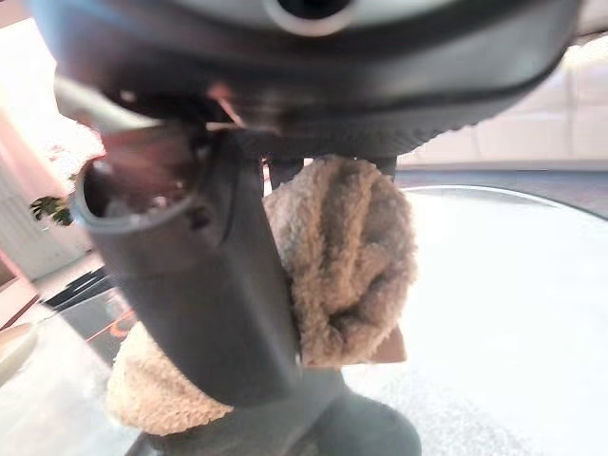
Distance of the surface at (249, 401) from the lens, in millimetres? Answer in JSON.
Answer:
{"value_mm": 81}
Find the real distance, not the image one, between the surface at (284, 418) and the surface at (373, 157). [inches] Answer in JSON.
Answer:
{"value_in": 6}
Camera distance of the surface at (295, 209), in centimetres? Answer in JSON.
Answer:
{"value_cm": 7}
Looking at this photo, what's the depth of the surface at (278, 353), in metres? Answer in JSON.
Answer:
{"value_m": 0.07}
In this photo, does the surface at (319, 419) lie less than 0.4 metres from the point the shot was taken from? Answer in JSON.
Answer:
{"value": true}
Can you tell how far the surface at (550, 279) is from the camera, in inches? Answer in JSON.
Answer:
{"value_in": 8}
